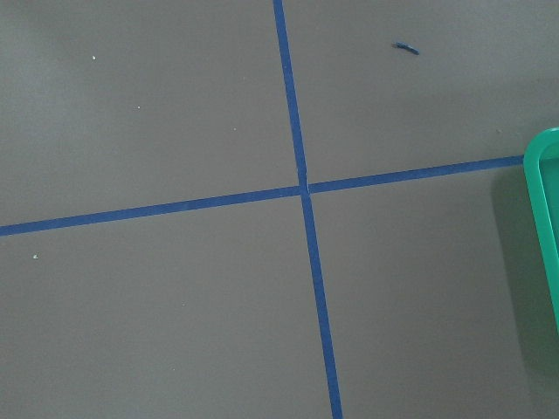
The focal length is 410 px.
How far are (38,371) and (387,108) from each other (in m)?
0.455

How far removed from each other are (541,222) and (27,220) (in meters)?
0.517

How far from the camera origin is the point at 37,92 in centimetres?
45.2

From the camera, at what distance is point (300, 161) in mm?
430

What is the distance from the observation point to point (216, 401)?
0.407 m

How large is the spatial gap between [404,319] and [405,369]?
49 mm

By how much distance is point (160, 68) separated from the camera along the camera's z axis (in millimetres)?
448

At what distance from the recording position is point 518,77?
16.81 inches

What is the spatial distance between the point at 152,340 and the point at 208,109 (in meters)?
0.249

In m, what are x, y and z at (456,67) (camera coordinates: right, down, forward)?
(0.187, -0.153, 0.431)

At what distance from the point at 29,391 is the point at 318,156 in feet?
1.266

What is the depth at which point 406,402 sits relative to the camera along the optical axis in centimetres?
40.0

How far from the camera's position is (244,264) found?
42.1 cm

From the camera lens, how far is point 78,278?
426 mm

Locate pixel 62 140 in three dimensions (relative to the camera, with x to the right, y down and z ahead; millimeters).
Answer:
(-238, -78, 444)

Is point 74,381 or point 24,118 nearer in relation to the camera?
point 74,381

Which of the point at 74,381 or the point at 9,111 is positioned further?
the point at 9,111

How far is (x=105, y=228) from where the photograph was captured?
431 mm

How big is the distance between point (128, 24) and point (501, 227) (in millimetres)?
458

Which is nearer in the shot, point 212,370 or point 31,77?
point 212,370

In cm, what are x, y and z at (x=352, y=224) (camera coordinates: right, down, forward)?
(7.5, 1.3, 42.1)
